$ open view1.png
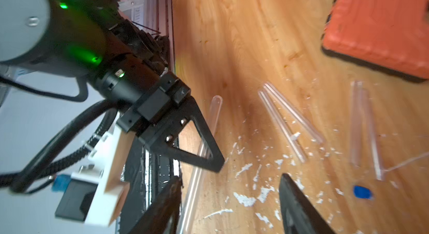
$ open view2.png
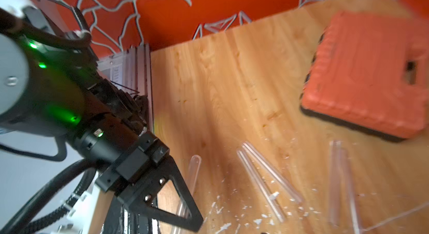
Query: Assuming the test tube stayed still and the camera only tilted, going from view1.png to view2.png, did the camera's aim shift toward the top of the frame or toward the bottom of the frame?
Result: toward the top of the frame
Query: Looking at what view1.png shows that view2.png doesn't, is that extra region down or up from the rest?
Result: down
